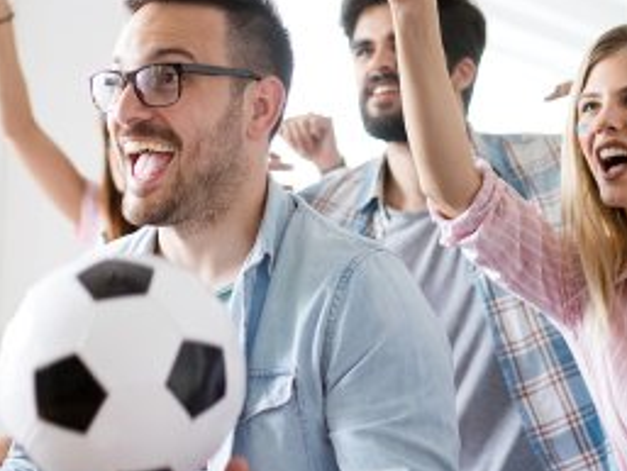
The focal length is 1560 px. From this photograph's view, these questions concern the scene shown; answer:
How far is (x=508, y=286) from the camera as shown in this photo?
2322 mm

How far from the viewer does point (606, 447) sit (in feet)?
7.90

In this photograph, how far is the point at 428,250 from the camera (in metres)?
2.73

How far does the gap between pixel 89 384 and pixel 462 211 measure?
1007 mm

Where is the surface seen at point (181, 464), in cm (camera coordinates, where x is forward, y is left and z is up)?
(143, 12, -21)

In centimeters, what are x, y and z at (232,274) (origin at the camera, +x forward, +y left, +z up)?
(205, 10, -5)

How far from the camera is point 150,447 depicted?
1390 mm

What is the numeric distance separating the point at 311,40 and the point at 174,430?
208 inches

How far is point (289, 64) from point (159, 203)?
31 cm

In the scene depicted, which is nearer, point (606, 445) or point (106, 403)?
point (106, 403)

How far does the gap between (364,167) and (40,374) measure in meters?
1.62

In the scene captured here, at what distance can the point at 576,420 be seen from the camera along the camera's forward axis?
95.2 inches

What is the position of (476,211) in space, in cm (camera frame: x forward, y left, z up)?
(227, -24, 4)

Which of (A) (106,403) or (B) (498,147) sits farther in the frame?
(B) (498,147)

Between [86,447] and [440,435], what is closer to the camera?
[86,447]

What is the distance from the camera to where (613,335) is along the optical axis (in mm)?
2195

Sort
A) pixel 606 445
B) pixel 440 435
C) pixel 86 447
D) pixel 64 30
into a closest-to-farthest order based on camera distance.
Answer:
pixel 86 447, pixel 440 435, pixel 606 445, pixel 64 30

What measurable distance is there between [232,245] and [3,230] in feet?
9.44

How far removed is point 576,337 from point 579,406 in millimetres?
184

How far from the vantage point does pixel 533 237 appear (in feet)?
7.52

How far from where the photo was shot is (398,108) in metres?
2.87

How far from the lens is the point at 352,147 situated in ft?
22.0

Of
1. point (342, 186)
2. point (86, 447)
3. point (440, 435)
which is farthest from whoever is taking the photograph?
point (342, 186)
